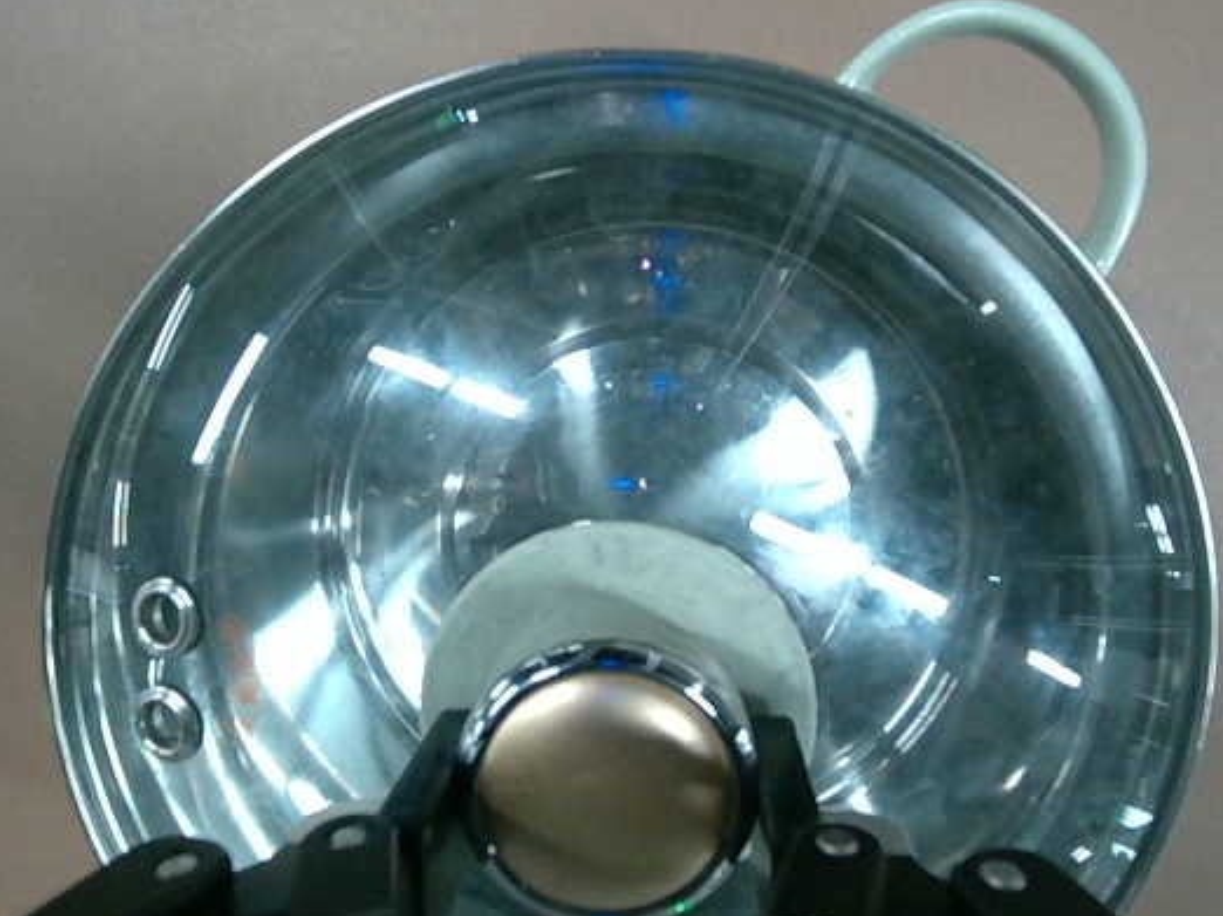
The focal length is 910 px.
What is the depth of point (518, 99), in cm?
17.2
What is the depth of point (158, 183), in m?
0.308
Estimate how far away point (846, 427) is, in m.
0.206
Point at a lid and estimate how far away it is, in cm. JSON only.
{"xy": [699, 298], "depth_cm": 20.5}
